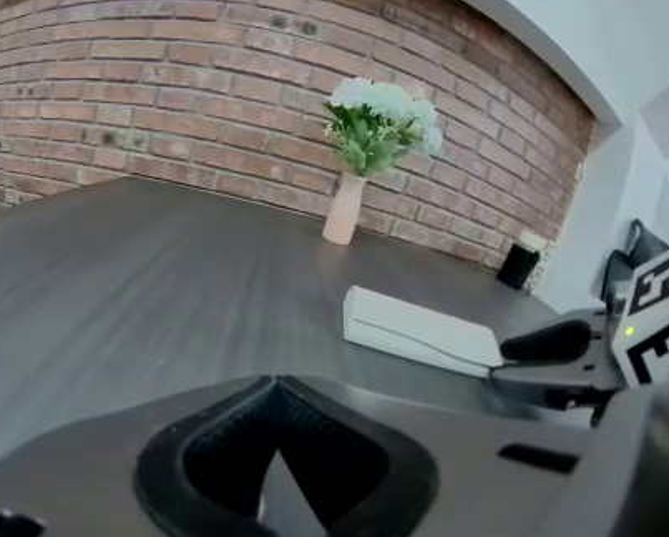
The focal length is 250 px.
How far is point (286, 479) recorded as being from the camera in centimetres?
11.8

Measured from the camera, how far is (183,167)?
1.652ft

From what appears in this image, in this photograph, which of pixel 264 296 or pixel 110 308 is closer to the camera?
pixel 110 308

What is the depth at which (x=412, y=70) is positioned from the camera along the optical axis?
0.522 meters

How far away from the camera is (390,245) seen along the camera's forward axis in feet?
2.023

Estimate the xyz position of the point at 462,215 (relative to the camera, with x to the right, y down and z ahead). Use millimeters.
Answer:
(376, -147, 715)

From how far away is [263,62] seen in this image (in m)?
0.446

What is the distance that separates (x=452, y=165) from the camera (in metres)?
0.646

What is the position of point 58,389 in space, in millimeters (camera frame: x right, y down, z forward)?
(-139, 70, 76)

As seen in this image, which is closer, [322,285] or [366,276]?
[322,285]

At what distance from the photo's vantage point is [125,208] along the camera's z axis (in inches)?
11.60

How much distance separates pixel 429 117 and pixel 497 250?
618 mm

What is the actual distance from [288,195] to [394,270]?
31.6cm

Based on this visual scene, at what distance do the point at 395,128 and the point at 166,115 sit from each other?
51.5 cm

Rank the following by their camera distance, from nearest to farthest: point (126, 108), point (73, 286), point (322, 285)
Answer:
point (73, 286) < point (322, 285) < point (126, 108)

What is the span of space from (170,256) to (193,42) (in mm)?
551

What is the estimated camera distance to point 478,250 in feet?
2.555

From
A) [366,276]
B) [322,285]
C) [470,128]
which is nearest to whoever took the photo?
[322,285]

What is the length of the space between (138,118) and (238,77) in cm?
27.1

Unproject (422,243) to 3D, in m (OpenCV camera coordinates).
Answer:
(0.253, -0.068, 0.725)

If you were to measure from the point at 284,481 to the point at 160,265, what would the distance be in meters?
0.217

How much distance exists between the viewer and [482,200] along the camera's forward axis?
0.709 metres

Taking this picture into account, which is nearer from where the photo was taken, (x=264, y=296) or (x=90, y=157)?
(x=264, y=296)
